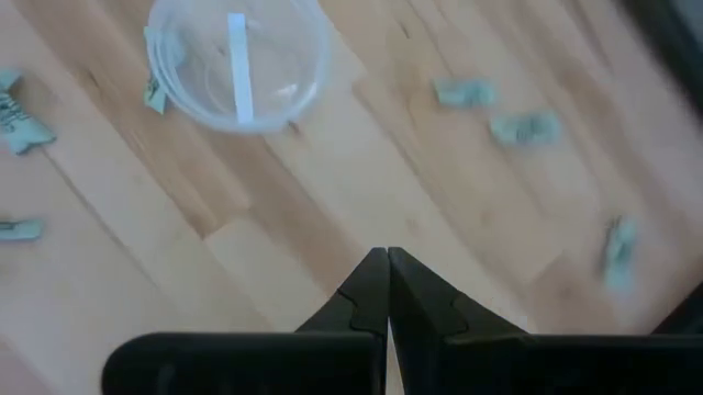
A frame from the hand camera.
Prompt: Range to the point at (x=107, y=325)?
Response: The range from the camera to the point at (x=107, y=325) is 24.3 cm.

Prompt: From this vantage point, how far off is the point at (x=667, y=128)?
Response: From where the picture was taken, the point at (x=667, y=128) is about 31.4 cm away.

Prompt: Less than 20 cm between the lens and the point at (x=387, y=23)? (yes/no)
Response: No.

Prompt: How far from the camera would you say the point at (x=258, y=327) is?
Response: Along the camera's viewing axis, the point at (x=258, y=327) is 25.8 cm out.

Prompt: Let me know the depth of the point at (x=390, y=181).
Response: Along the camera's viewing axis, the point at (x=390, y=181) is 27.6 cm out.

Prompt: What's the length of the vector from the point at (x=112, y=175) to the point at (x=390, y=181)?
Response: The vector from the point at (x=112, y=175) to the point at (x=390, y=181) has a length of 20.0 cm.

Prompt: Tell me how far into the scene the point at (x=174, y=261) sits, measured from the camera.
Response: The image puts the point at (x=174, y=261) at a depth of 25.1 cm.

